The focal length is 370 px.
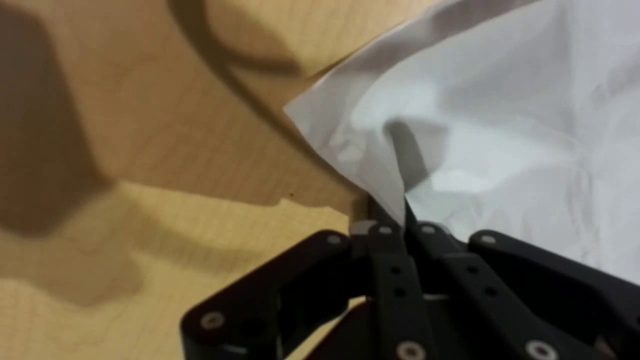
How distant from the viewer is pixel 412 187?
0.17m

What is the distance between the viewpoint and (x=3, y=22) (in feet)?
0.40

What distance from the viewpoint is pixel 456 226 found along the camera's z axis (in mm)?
183

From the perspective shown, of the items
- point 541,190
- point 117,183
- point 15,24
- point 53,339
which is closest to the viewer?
point 15,24

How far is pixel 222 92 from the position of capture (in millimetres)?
140

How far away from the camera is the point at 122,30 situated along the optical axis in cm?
12.7

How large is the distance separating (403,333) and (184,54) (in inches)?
4.58

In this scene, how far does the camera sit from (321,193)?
167 mm

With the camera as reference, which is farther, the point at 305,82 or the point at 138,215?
the point at 138,215

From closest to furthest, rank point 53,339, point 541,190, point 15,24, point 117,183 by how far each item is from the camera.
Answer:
point 15,24 < point 117,183 < point 541,190 < point 53,339

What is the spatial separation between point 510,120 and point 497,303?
105 millimetres

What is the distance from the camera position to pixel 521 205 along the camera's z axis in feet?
0.60

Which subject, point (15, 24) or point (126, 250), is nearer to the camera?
point (15, 24)

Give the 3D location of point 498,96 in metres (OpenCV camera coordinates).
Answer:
(0.076, -0.037, 0.157)

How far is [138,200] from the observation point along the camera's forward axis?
0.537 ft

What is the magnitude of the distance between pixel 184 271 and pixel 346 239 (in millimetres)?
105

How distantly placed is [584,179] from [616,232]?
0.141 feet

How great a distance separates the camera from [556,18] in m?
0.14

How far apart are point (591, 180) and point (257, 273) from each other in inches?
6.78

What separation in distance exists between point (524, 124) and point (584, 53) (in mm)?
35

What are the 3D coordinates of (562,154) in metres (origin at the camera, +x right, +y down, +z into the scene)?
(0.114, -0.013, 0.174)

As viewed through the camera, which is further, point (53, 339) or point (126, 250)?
point (53, 339)

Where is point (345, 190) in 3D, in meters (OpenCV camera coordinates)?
(0.011, 0.004, 0.167)
